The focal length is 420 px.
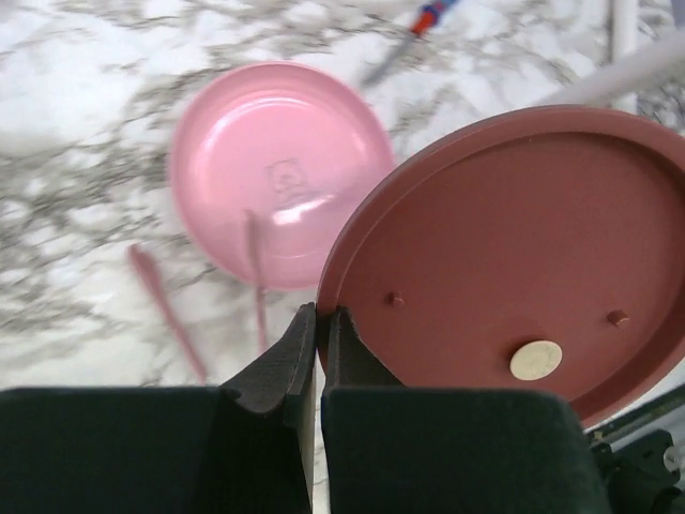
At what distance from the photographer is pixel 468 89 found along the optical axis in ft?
1.48

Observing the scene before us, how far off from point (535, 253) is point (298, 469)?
0.12 meters

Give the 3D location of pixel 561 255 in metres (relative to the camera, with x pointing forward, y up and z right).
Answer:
(0.150, 0.002, 0.078)

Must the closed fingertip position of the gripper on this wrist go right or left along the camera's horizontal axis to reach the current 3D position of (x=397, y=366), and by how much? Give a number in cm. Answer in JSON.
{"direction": "right", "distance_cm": 2.7}

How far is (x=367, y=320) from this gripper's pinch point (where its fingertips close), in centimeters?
1.6

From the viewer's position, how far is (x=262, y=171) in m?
0.38

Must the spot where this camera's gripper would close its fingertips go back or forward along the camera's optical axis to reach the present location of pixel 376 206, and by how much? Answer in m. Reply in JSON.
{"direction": "back", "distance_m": 0.018}

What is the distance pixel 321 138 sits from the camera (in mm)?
396

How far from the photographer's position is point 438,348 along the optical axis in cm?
16.1

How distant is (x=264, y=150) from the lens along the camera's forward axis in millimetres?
380

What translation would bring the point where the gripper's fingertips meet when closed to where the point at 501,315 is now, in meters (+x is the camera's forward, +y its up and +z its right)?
(0.008, -0.001, 0.065)

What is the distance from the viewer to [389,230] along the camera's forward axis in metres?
0.14

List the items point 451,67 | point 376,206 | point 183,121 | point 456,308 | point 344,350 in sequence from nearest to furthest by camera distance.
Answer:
point 344,350
point 376,206
point 456,308
point 183,121
point 451,67

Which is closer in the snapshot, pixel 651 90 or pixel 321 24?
pixel 321 24

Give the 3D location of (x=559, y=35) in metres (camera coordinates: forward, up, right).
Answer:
(0.490, 0.267, 0.252)

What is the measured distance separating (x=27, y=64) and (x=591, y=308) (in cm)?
42.4

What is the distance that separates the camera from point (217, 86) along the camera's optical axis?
13.75 inches

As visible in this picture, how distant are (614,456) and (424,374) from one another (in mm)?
488

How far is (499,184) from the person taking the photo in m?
0.14

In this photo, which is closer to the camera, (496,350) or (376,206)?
(376,206)

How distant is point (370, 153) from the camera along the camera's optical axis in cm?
40.3

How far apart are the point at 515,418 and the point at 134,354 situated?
1.238 ft

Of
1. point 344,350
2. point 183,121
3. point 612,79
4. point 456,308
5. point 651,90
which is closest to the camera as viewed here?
point 344,350

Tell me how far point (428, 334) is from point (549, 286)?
1.89 inches

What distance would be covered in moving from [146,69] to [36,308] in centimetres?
21.7

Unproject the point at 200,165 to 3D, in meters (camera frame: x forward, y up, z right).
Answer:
(0.360, 0.083, -0.125)

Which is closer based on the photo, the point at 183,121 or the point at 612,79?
the point at 612,79
